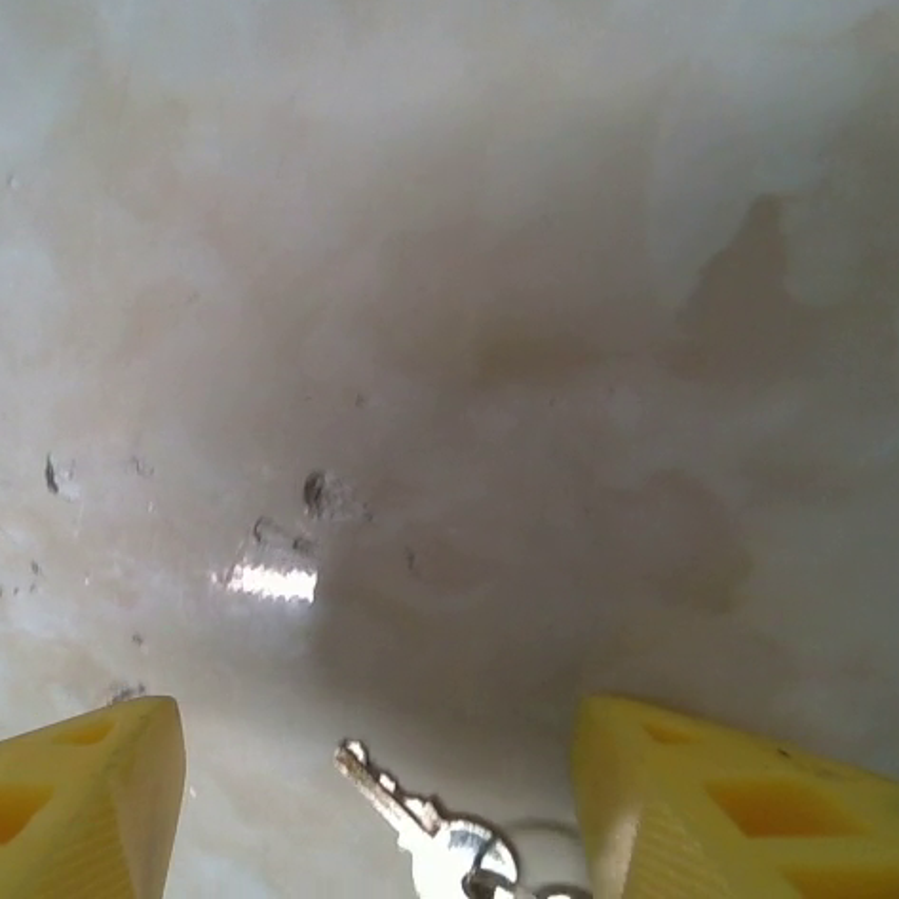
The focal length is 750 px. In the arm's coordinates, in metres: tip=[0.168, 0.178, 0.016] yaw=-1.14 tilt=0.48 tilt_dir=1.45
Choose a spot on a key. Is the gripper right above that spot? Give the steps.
Key: at (411, 820)
Where the gripper would land: (403, 699)
Gap right in the picture ≈ 0.000 m
Gap up in the picture ≈ -0.019 m
Picture right, in the arm's axes = (cos(yaw), sin(yaw)) = (cos(-1.14), sin(-1.14)) = (0.418, -0.909)
Picture up, in the arm's axes = (-sin(yaw), cos(yaw)) = (0.909, 0.418)
Move = gap right × picture right + gap up × picture up = 0.000 × (0.418, -0.909) + (-0.019) × (0.909, 0.418) = (-0.017, -0.008) m
Target = tip + move = (0.168, 0.178) + (-0.017, -0.008) = (0.151, 0.170) m
Length of the move = √((-0.017)² + (-0.008)²) = 0.019 m
Lined up (within 0.02 m)? 0.019 < 0.02, so yes
